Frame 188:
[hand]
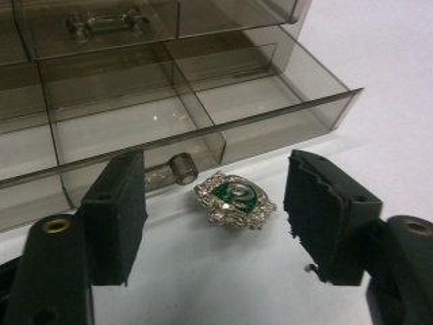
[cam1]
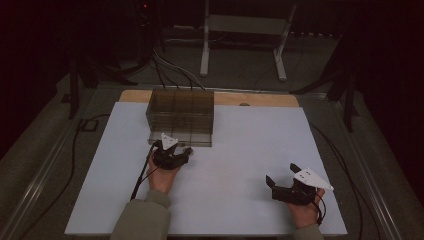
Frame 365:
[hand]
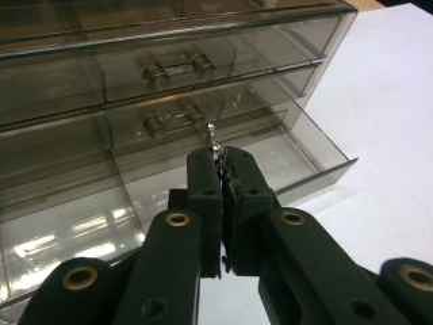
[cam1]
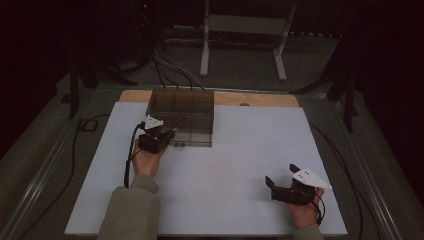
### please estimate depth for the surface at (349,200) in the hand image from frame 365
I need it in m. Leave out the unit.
0.228

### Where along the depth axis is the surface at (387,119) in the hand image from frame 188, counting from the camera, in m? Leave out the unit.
0.199

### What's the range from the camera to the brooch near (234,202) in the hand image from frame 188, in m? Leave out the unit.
0.130

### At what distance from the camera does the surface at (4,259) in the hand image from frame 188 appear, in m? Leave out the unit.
0.110

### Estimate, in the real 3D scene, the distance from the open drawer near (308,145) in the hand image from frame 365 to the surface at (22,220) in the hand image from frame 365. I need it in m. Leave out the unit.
0.209

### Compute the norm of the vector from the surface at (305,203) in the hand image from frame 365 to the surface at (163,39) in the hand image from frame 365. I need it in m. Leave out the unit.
0.151

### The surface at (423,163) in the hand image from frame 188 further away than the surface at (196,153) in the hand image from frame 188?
Yes.

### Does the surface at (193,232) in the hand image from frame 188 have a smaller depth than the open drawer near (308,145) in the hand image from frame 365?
Yes.

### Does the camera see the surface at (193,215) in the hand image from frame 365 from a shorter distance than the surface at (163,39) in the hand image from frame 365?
Yes.

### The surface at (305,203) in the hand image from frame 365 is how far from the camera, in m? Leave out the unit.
0.218

